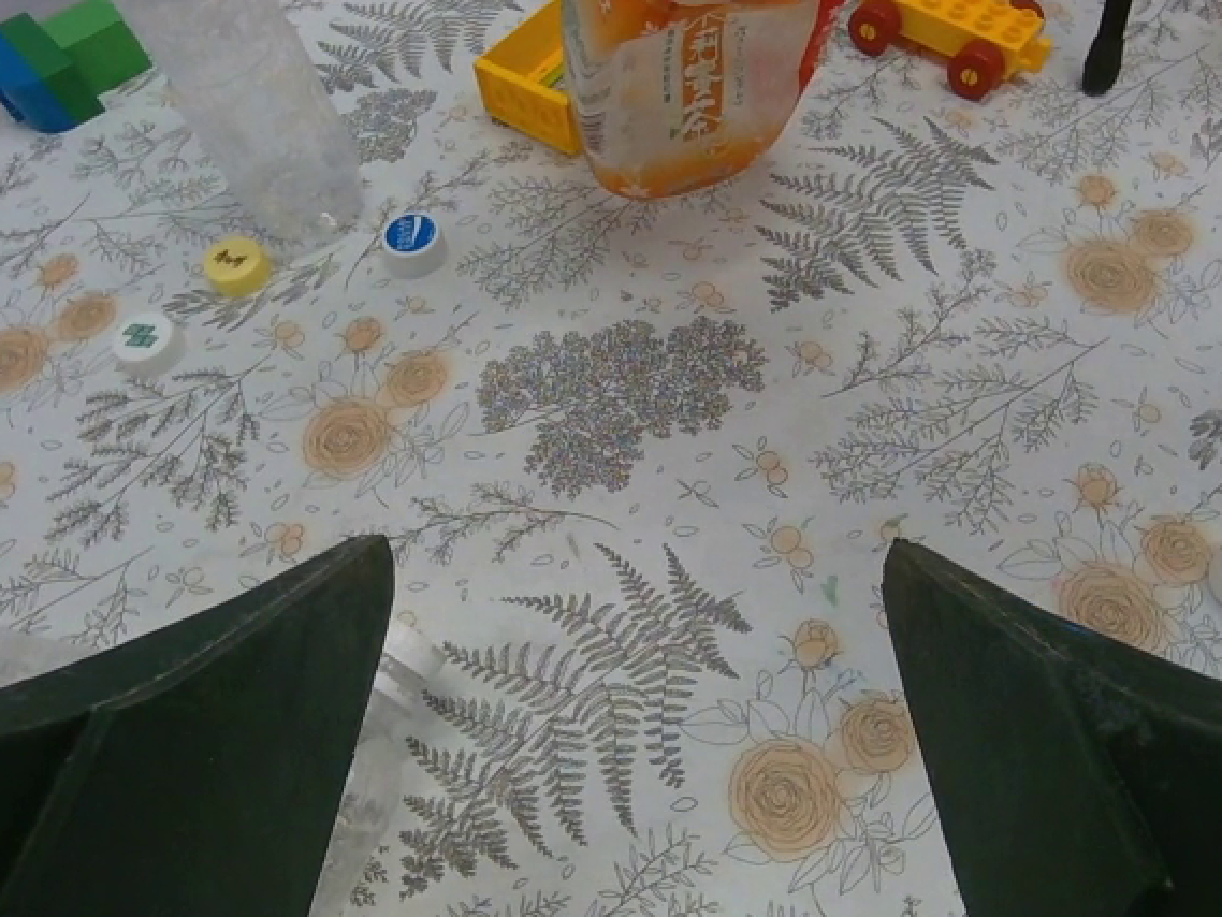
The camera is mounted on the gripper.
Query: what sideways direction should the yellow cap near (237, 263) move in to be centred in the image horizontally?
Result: right
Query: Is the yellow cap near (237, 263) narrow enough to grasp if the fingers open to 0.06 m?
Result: yes
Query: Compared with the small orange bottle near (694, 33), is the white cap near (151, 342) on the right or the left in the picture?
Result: left
